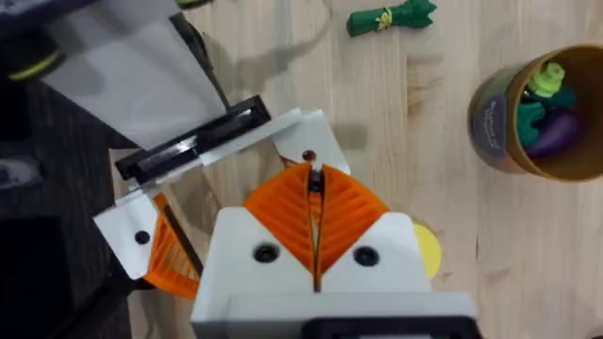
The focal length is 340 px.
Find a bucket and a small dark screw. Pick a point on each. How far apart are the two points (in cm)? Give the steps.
Bucket: at (575, 165), depth ~ 38.2 cm
Small dark screw: at (365, 253), depth ~ 13.7 cm
Difference across the image ~ 27.8 cm
Depth difference = 38.2 - 13.7 = 24.5 cm
Straight-line distance = sqrt(difference across the image**2 + depth difference**2) = sqrt(27.8**2 + 24.5**2) = 37.1 cm
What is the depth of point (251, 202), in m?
0.17
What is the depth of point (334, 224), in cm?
16.0
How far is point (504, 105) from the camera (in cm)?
35.8
